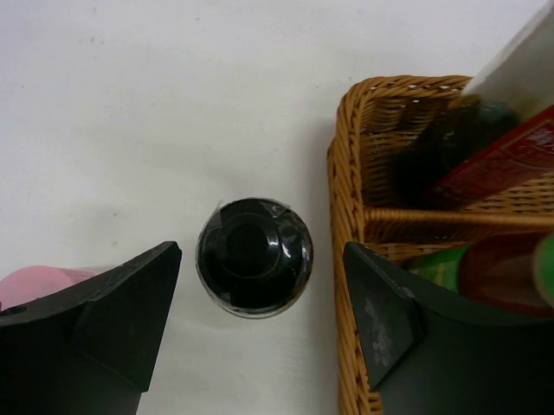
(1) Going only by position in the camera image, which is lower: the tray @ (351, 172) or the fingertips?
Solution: the fingertips
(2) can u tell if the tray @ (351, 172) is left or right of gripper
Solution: right
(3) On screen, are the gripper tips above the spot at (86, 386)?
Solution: yes
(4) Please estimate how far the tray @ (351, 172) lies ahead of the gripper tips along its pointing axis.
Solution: approximately 8.1 centimeters
